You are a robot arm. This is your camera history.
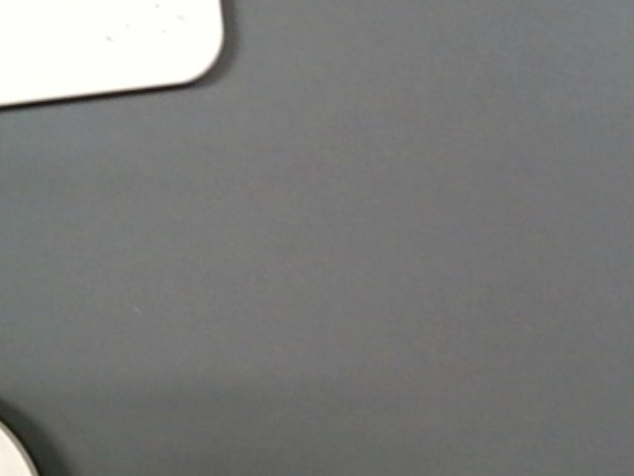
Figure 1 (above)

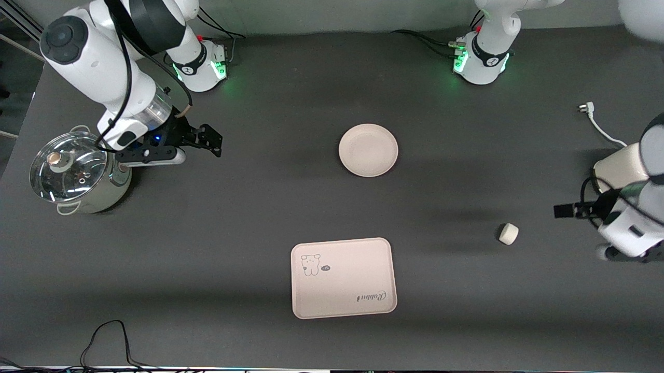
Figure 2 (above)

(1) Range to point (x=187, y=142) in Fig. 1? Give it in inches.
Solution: 20.7
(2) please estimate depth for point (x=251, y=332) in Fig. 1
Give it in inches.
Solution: 20.8
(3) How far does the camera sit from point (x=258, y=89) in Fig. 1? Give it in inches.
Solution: 20.1
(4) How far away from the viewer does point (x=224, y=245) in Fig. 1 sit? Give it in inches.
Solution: 20.7
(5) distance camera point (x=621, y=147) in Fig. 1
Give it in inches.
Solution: 18.0
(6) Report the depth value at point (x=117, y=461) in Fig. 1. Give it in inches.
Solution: 22.1
